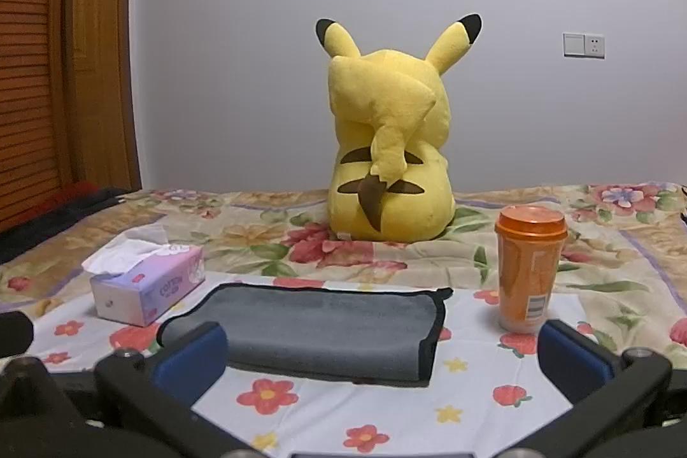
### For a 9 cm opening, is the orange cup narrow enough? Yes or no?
yes

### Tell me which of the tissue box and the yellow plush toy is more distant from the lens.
I'd go with the yellow plush toy.

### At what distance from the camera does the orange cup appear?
Approximately 48.4 cm.

